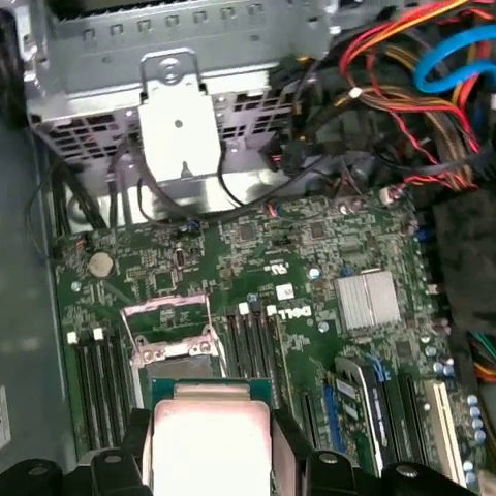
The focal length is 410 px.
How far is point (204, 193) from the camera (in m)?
0.36
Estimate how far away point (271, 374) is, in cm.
32.5
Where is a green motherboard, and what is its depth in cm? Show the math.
Position in the image: (309, 299)
Opposite edges: (59, 312), (446, 343)
Span in the image = √((446 − 59)² + (343 − 312)²) = 388 px
True span ≈ 31.7 cm
Depth = focal length × true span / span in the image = 410 × 31.7 / 388 = 33.5 cm
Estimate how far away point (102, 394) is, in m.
0.33
